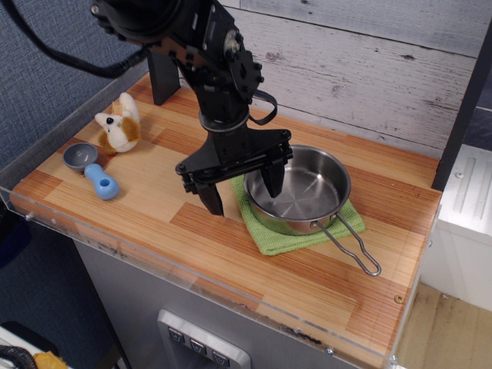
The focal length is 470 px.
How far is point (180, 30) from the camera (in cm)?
23.9
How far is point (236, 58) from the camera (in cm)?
31.1
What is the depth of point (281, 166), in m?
0.411
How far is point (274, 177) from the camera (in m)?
0.420
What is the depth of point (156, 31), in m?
0.235
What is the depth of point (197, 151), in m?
0.404
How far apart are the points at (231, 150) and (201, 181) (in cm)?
4.1
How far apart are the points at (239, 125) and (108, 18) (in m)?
0.131
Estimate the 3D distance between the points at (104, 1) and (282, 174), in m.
0.236
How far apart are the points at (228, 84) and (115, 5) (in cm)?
12.1
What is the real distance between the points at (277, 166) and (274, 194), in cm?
3.9
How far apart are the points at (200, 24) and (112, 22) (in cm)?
5.4
